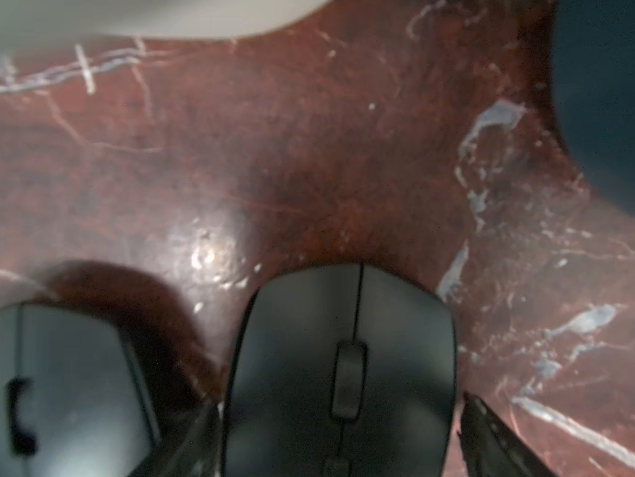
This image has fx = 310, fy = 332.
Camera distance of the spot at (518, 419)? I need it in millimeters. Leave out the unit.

100

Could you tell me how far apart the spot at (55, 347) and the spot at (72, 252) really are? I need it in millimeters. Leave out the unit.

24

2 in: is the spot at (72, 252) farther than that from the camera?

yes

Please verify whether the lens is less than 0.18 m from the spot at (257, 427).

yes

